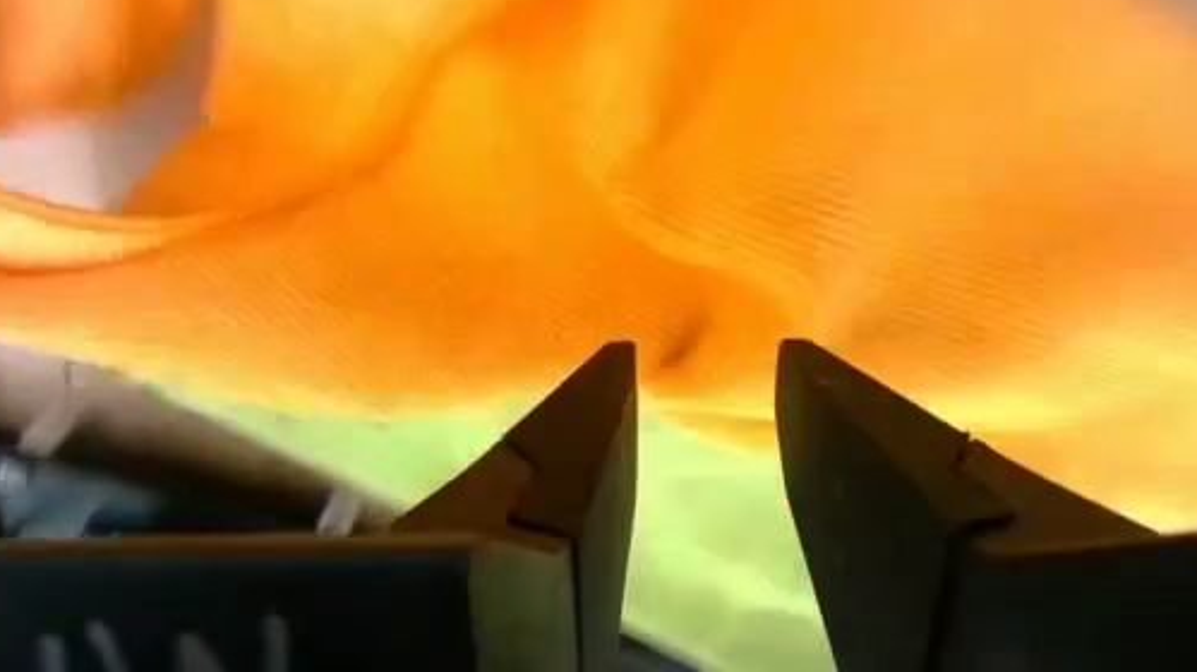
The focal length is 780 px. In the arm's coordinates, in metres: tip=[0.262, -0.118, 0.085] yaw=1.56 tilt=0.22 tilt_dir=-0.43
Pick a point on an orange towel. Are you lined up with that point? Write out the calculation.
Orange towel: pixel (687, 85)
Spot straight below the gripper: (704, 209)
Gap right in the image ≈ -0.004 m
Gap up in the image ≈ 0.021 m
Image right, in the arm's axes = (cos(yaw), sin(yaw)) = (cos(1.56), sin(1.56)) = (0.011, 1.000)
Image up, in the arm's axes = (-sin(yaw), cos(yaw)) = (-1.000, 0.011)
Move = gap right × image right + gap up × image up = -0.004 × (0.011, 1.000) + 0.021 × (-1.000, 0.011) = (-0.021, -0.004) m
New position = tip + move = (0.262, -0.118) + (-0.021, -0.004) = (0.241, -0.122) m
Length of the move = √((-0.021)² + (-0.004)²) = 0.021 m
Lined up (within 0.02 m)? 0.021 ≥ 0.02, so no
